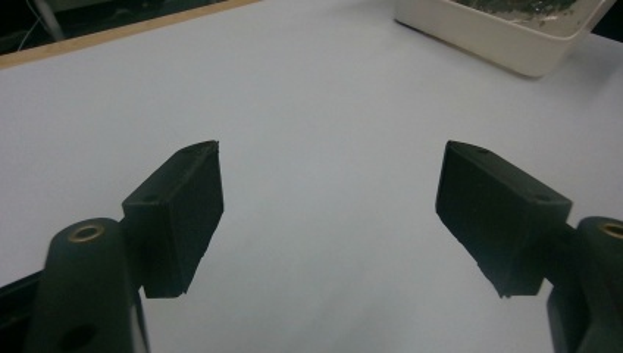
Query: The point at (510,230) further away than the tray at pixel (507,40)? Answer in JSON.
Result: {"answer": false}
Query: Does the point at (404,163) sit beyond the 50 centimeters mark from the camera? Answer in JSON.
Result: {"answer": false}
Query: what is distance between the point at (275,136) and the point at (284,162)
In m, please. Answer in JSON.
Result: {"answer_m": 0.032}
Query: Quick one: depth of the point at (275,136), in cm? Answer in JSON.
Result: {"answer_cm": 27.1}
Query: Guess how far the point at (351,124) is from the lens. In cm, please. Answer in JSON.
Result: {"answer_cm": 28.9}
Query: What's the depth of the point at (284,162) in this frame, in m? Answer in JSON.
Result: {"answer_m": 0.250}
